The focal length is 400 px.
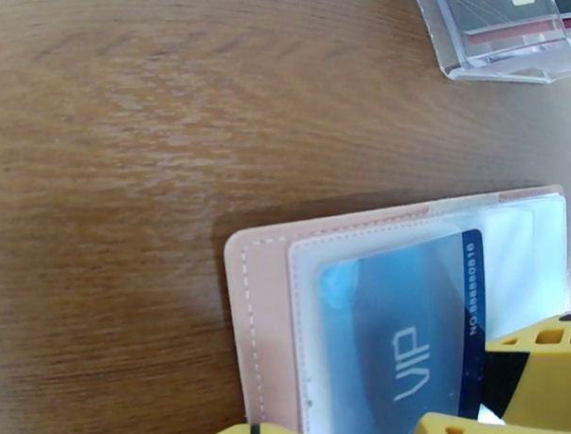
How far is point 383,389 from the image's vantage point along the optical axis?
0.313 feet

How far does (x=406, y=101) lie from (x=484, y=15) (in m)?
0.04

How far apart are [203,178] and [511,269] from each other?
0.371 ft

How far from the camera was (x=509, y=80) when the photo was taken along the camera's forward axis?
133mm

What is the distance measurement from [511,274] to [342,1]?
0.11 meters

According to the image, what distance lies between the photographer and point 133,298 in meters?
0.08

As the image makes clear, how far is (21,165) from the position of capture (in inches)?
2.66

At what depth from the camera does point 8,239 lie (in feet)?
0.22

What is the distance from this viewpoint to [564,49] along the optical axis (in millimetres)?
96

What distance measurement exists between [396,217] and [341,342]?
0.04m

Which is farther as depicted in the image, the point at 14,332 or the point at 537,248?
the point at 537,248

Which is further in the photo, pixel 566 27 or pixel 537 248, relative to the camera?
pixel 537 248

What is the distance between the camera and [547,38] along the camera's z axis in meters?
0.09

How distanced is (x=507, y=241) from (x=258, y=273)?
9.4 cm

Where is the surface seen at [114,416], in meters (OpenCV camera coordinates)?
(-0.038, 0.044, 0.075)

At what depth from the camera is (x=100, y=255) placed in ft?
0.25

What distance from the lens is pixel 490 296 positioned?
12.1cm

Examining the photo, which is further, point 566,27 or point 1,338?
point 566,27

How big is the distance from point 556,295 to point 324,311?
0.428ft

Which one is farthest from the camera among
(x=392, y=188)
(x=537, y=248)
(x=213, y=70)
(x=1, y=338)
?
(x=537, y=248)

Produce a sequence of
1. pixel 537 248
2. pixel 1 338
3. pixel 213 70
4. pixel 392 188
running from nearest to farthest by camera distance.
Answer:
pixel 1 338
pixel 213 70
pixel 392 188
pixel 537 248

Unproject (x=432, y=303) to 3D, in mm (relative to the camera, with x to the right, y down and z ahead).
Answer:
(40, 23, 101)

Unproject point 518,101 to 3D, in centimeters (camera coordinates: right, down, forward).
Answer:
(9.8, -4.9, 14.0)
